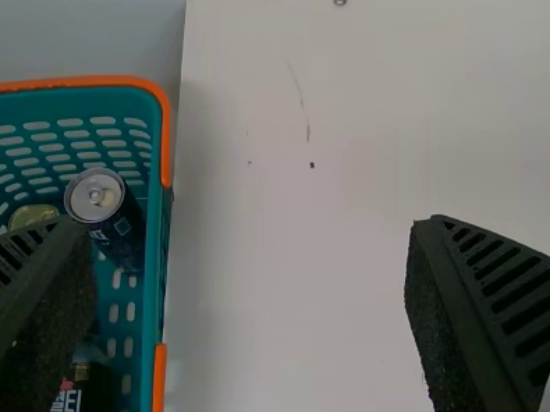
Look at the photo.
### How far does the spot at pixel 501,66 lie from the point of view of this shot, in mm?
536 millimeters.

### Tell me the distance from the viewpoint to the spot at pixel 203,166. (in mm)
505 millimeters.

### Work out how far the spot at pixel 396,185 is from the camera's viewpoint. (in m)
0.487 meters.

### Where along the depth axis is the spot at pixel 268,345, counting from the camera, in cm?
43.5 centimeters.

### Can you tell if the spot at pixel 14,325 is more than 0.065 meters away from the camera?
Yes.

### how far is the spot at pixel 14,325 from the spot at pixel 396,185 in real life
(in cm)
42.9 centimeters.

